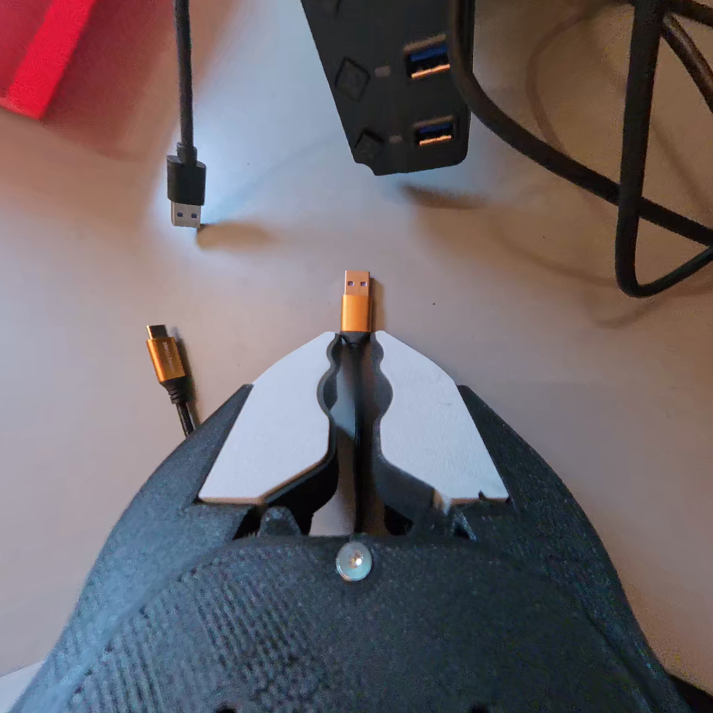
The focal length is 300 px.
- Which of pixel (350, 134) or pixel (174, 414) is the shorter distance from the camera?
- Pixel (350, 134)
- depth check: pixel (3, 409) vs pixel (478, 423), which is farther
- Pixel (3, 409)
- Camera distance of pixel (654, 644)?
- Approx. 13.5 centimetres
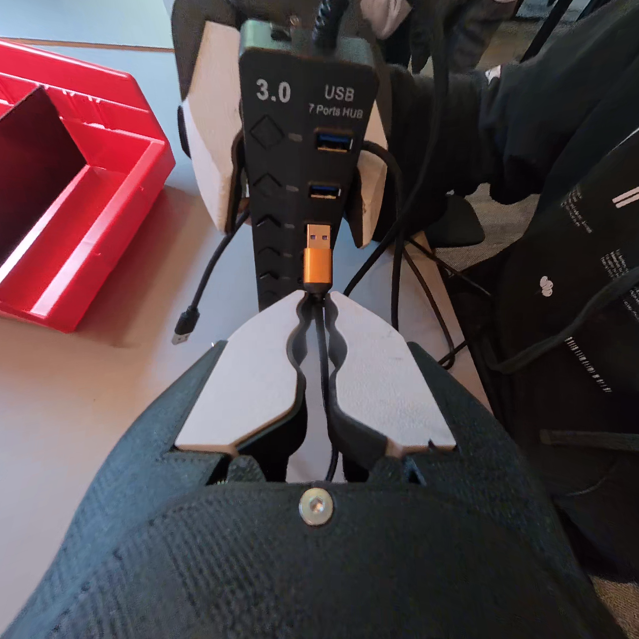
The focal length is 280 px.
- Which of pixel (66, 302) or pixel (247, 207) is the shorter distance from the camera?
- Pixel (247, 207)
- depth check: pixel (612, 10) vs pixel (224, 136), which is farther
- Pixel (612, 10)
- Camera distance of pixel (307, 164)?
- Approx. 11.4 centimetres
